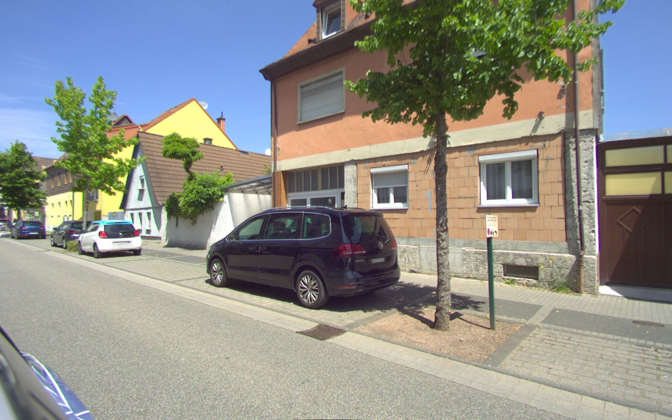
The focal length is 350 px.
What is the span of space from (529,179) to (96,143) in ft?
59.4

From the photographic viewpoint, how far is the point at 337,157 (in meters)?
11.2

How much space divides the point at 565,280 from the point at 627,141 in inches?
126

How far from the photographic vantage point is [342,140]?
11.1 meters

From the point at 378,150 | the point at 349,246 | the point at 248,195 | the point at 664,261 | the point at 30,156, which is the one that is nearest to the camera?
the point at 349,246

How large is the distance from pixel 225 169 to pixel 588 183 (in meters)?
22.5

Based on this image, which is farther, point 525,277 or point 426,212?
point 426,212

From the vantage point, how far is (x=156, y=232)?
20.6 meters

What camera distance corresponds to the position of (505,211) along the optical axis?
804 centimetres

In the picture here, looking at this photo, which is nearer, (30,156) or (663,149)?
(663,149)

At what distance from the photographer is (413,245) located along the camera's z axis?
9485 mm

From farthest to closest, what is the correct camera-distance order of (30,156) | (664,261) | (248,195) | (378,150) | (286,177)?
(30,156) > (248,195) > (286,177) > (378,150) > (664,261)

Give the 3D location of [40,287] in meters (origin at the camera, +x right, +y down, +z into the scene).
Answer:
(-6.55, 1.72, 7.88)

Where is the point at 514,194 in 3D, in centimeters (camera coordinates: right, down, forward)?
(433, -32, 821)

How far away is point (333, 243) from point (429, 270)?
445cm

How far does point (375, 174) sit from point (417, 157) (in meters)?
1.47

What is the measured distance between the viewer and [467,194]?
8598 mm

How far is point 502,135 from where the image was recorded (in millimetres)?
8127

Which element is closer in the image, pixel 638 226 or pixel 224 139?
pixel 638 226

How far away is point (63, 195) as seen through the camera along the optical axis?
3420 cm

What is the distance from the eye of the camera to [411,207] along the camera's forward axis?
31.3ft

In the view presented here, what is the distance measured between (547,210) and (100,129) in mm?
19085

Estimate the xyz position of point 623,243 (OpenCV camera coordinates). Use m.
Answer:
(6.20, 0.72, 7.40)
